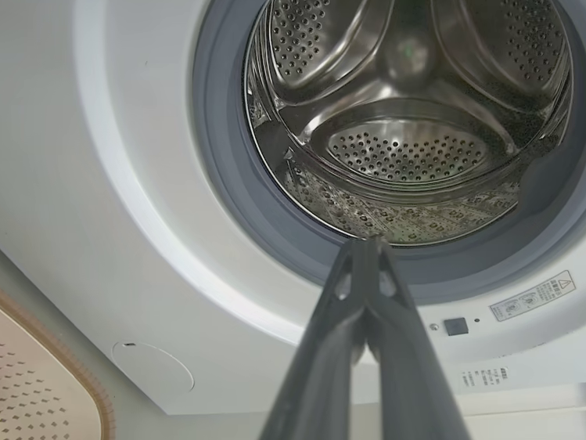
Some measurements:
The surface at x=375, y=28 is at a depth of 60.8 cm.
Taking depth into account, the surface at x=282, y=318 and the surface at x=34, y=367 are 23.2 cm apart.
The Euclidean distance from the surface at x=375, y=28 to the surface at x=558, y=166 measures 41.7 cm.
